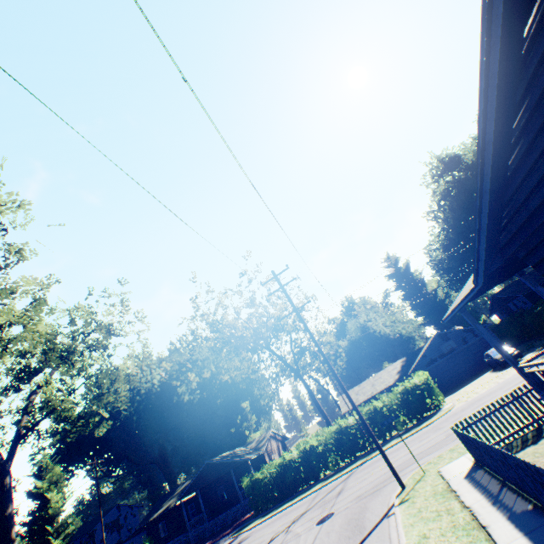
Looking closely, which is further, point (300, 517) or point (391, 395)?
point (391, 395)

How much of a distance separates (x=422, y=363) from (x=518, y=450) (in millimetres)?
26877

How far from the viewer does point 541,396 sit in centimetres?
868

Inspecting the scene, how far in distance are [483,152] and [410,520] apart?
412 inches

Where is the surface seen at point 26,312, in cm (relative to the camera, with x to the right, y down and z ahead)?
(-1317, 217, 1461)

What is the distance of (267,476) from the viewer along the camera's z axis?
83.8 ft

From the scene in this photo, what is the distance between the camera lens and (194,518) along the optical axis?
33750 millimetres

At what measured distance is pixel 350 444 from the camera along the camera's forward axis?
2427cm

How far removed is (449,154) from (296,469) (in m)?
53.9

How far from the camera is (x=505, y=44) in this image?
3.57 meters

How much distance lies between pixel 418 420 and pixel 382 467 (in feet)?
32.0

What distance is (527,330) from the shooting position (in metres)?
33.4

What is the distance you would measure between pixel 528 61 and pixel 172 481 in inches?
3061

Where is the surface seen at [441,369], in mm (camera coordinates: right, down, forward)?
(20262, 11629, 32500)

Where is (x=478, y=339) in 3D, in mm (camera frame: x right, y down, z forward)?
(24582, 8059, 32438)

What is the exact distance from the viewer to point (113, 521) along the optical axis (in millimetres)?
51969

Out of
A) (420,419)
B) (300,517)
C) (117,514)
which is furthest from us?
(117,514)

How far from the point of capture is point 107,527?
1988 inches

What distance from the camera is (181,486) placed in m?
42.6

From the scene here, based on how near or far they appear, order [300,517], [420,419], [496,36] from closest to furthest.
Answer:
[496,36], [300,517], [420,419]

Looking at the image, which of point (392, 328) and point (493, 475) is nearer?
point (493, 475)

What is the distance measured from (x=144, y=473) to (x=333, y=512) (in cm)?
6813

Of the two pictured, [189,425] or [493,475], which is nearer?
[493,475]
